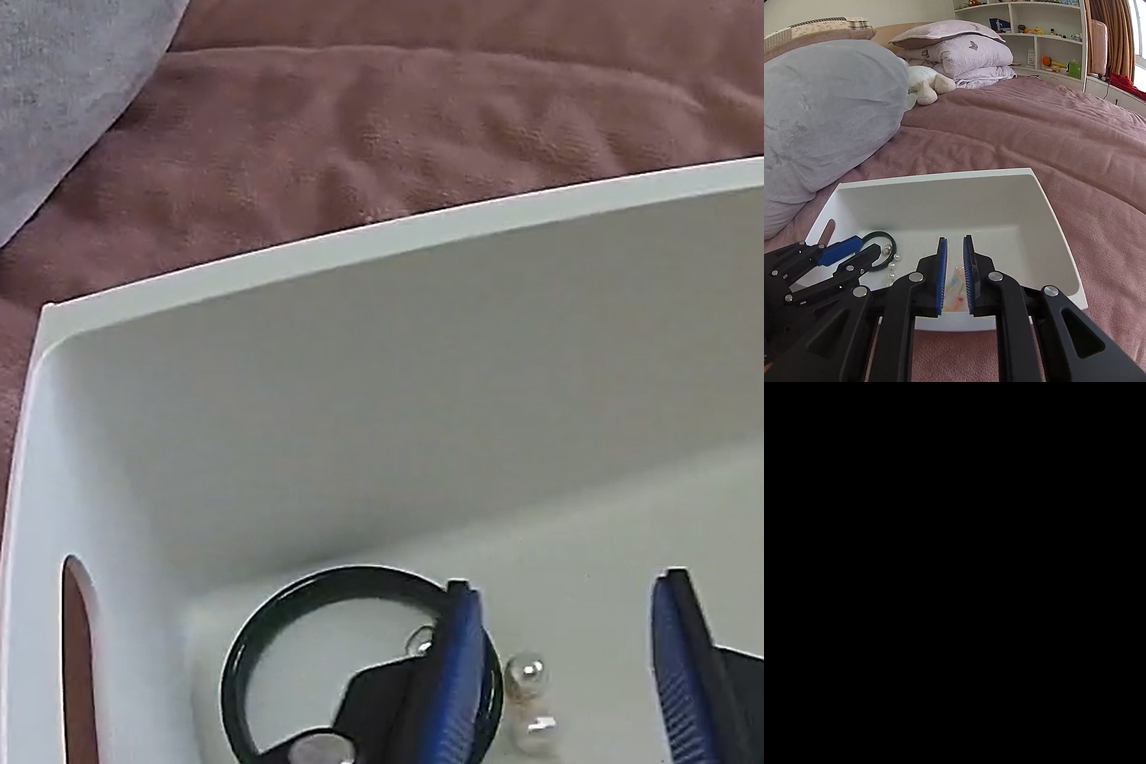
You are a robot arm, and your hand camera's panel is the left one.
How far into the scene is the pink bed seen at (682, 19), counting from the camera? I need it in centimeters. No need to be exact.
40 cm

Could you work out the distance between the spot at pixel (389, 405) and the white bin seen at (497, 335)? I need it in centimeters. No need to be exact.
3 cm

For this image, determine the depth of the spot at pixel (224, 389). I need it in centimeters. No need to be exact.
18 cm

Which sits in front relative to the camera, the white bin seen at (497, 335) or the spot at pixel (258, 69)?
the white bin seen at (497, 335)

